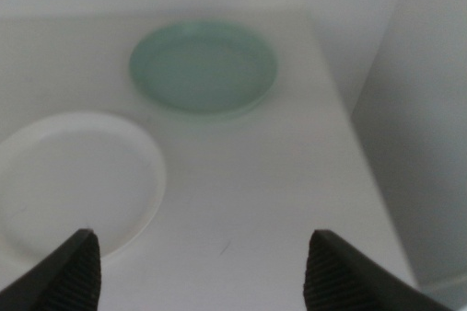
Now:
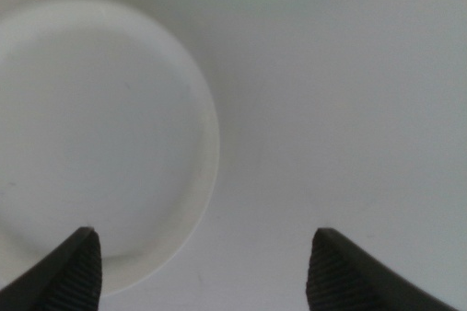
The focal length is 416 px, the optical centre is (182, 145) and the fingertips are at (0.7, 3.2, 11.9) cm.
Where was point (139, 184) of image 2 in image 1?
[113, 213]
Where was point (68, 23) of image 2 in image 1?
[83, 124]
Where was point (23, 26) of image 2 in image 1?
[55, 124]
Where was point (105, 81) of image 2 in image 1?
[100, 156]
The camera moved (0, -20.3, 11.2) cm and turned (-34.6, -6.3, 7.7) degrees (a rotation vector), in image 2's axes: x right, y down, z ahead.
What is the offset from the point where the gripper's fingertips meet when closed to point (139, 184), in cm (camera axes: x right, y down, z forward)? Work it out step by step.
Match in image 1: (113, 213)
Lens distortion: small
With the camera's turn undone = (113, 213) rotated by (34.6, 6.3, -7.7) degrees = (149, -44)
Disparity in y = -44 − 184 = -228 px
Pixels from centre = -44 − 145 = -189 px
Depth = (focal length × move down − pixels from centre × move ahead) ÷ disparity = (416 × (-20.3) − (-189) × 11.2) ÷ (-228) = (-8444.8 − (-2116.8)) ÷ (-228) = -6328 ÷ (-228) = 27.8 cm
Right of the camera = (x − centre x) × depth ÷ focal length = (139 − 182) × 27.8 ÷ 416 = -2.9 cm
Down from the camera = (y − centre y) × depth ÷ focal length = (184 − 145) × 27.8 ÷ 416 = 2.6 cm
Offset = (right, down, depth) − fingertips = (-2.9, 2.6, 27.8) − (0.7, 3.2, 11.9) = (-3.6, -0.6, 15.9) cm
Would the fingertips close on that exact spot? no
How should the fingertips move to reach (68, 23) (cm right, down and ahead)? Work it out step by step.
Match in image 1: (83, 124)
Lens distortion: small
With the camera's turn undone = (83, 124) rotated by (34.6, 6.3, -7.7) degrees = (92, -154)
Disparity in y = -154 − 23 = -177 px
Pixels from centre = -154 − 145 = -299 px
Depth = (focal length × move down − pixels from centre × move ahead) ÷ disparity = (416 × (-20.3) − (-299) × 11.2) ÷ (-177) = (-8444.8 − (-3348.8)) ÷ (-177) = -5096 ÷ (-177) = 28.8 cm
Right of the camera = (x − centre x) × depth ÷ focal length = (68 − 182) × 28.8 ÷ 416 = -7.9 cm
Down from the camera = (y − centre y) × depth ÷ focal length = (23 − 145) × 28.8 ÷ 416 = -8.4 cm
Offset = (right, down, depth) − fingertips = (-7.9, -8.4, 28.8) − (0.7, 3.2, 11.9) = (-8.6, -11.6, 16.9) cm
Would the fingertips close on that exact spot? no
